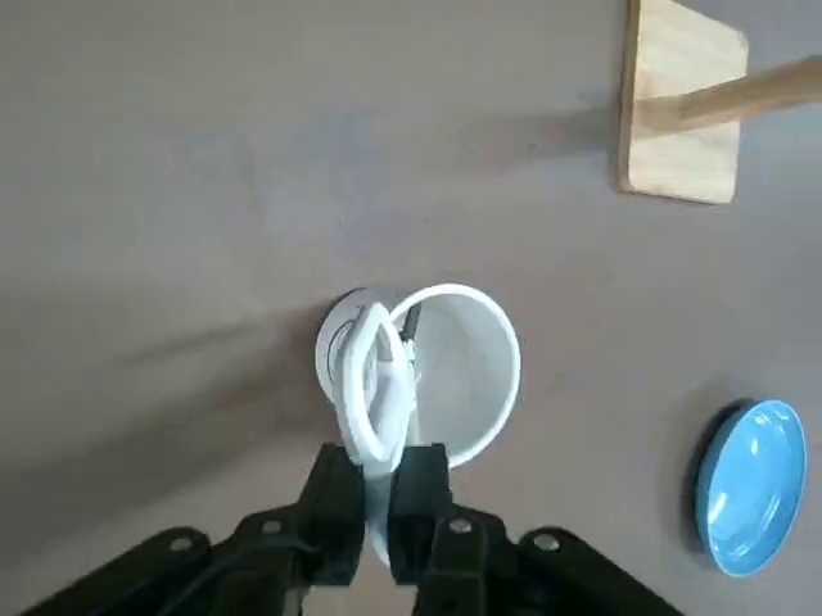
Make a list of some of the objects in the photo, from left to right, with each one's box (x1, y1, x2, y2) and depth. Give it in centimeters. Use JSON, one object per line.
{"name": "wooden mug rack", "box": [618, 0, 822, 204], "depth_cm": 44.1}
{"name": "blue plate", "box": [696, 400, 807, 576], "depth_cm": 56.8}

